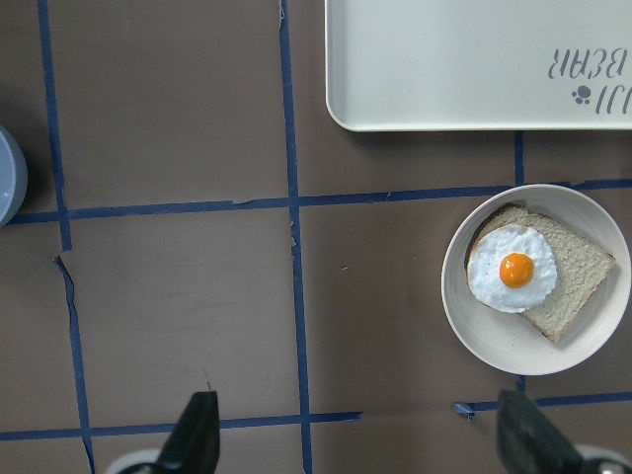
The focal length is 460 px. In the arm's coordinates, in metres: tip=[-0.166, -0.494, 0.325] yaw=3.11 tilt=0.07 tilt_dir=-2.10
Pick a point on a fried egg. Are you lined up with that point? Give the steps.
Fried egg: pixel (512, 271)
Spot straight below the gripper: (322, 277)
Gap right in the picture ≈ 0.189 m
Gap up in the picture ≈ 0.008 m
Picture right, in the arm's axes = (cos(yaw), sin(yaw)) = (cos(3.11), sin(3.11)) = (-1.000, 0.032)
Picture up, in the arm's axes = (-sin(yaw), cos(yaw)) = (-0.032, -1.000)
Move = gap right · picture right + gap up · picture up = 0.189 · (-1.000, 0.032) + 0.008 · (-0.032, -1.000) = (-0.189, -0.002) m
New position = tip + move = (-0.166, -0.494) + (-0.189, -0.002) = (-0.355, -0.496) m
Distance to move = √((-0.189)² + (-0.002)²) = 0.189 m
Lined up (within 0.02 m)? 0.189 ≥ 0.02, so no
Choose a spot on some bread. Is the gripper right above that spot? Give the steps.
Bread: pixel (585, 264)
Spot straight below the gripper: (322, 277)
Gap right in the picture ≈ 0.272 m
Gap up in the picture ≈ 0.012 m
Picture right, in the arm's axes = (cos(yaw), sin(yaw)) = (cos(3.11), sin(3.11)) = (-1.000, 0.032)
Picture up, in the arm's axes = (-sin(yaw), cos(yaw)) = (-0.032, -1.000)
Move = gap right · picture right + gap up · picture up = 0.272 · (-1.000, 0.032) + 0.012 · (-0.032, -1.000) = (-0.272, -0.003) m
New position = tip + move = (-0.166, -0.494) + (-0.272, -0.003) = (-0.438, -0.497) m
Distance to move = √((-0.272)² + (-0.003)²) = 0.272 m
Lined up (within 0.02 m)? 0.272 ≥ 0.02, so no
